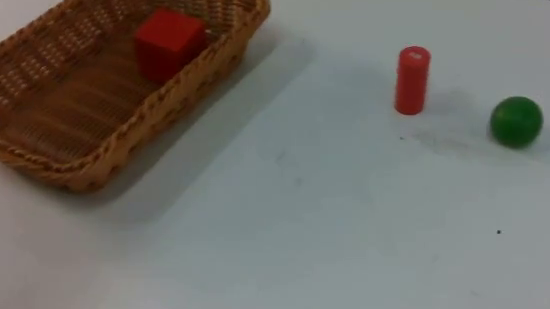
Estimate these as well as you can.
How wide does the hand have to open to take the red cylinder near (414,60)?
2.6 cm

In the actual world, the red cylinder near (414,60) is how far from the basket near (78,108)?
32.1 cm

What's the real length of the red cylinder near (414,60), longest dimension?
6.5 cm

